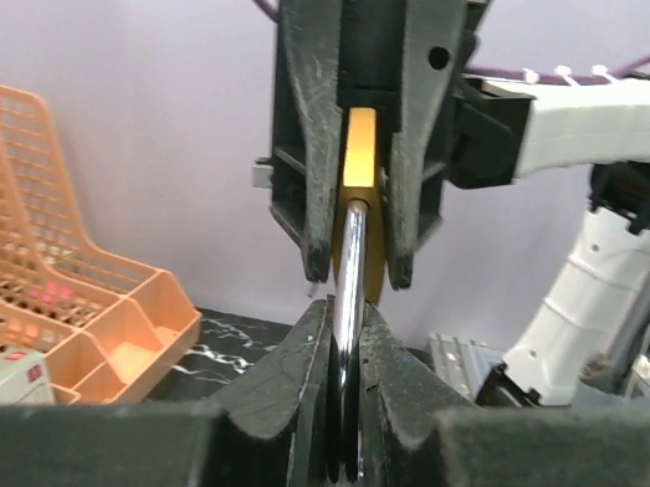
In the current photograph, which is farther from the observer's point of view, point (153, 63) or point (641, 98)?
point (153, 63)

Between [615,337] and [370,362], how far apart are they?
850mm

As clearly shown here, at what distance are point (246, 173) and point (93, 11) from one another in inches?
11.00

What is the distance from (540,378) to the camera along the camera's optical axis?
505 mm

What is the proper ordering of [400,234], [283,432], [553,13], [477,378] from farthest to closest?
[477,378]
[553,13]
[400,234]
[283,432]

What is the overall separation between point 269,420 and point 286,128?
0.504ft

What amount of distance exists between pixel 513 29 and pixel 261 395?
70.5cm

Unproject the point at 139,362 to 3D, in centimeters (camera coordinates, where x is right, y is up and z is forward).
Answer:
(-21.9, -14.1, 64.5)

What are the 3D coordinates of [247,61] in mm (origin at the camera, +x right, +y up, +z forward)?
(-100, 238, 710)

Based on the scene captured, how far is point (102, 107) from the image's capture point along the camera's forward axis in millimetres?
748

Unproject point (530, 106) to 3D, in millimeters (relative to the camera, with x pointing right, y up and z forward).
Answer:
(127, 85, 326)

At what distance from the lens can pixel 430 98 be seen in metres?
0.173

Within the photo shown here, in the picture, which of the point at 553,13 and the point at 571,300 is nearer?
the point at 571,300

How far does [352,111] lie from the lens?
0.175 metres

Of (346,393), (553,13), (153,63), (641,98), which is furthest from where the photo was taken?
(153,63)

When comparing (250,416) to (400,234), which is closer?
(250,416)

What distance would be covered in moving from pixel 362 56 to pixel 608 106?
0.245 m

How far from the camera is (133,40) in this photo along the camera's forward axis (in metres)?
0.712

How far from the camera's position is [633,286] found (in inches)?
18.78

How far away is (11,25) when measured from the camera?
71.6 centimetres

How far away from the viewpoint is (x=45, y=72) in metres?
0.736

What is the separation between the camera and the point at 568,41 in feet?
2.214

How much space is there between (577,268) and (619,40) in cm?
37.0
